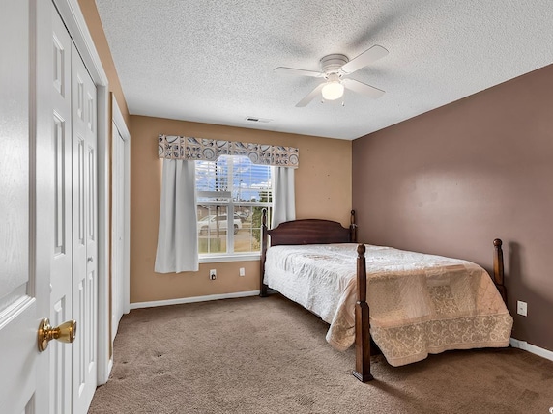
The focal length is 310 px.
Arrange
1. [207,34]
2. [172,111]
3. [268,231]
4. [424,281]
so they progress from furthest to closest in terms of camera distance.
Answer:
[268,231] → [172,111] → [424,281] → [207,34]

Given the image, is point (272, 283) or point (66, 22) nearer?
point (66, 22)

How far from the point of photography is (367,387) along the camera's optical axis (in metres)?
2.14

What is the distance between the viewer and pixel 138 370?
2308 millimetres

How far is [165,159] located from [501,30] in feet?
11.2

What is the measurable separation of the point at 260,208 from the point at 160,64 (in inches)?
97.2

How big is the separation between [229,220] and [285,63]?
7.83ft

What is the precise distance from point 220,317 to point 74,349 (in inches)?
78.4

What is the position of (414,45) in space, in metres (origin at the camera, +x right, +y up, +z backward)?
(0.98, 1.16, -2.24)

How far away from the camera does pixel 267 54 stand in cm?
234

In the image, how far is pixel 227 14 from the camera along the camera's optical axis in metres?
1.88

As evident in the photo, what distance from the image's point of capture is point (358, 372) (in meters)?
2.27

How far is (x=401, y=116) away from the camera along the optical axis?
12.7 feet

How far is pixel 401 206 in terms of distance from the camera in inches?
160

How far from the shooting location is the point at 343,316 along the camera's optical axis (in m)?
2.36

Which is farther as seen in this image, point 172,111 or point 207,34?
point 172,111

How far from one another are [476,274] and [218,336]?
2.40m

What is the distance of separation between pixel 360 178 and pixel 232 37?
10.7 ft

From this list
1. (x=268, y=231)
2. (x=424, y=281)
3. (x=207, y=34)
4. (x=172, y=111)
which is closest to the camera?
(x=207, y=34)

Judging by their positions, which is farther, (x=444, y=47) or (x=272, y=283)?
(x=272, y=283)

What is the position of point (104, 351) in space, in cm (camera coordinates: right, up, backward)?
(-117, -99, -208)

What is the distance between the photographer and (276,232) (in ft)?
14.3

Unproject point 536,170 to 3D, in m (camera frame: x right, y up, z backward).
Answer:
(2.20, 0.31, -2.68)
